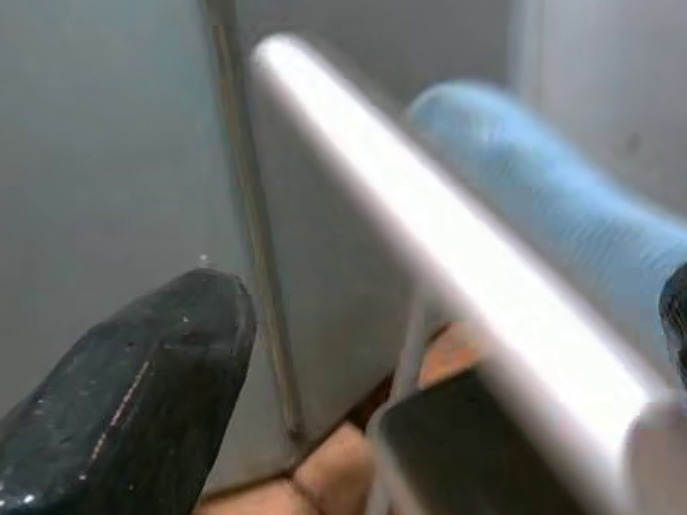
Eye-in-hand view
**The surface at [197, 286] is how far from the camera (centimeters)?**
About 9.0 cm from the camera.

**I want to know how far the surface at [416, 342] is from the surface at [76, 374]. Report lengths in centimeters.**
Estimated: 50.6 cm.

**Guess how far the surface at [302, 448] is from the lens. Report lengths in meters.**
Roughly 0.819 m.

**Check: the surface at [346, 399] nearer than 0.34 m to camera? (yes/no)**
no

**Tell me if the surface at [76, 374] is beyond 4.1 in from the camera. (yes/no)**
no

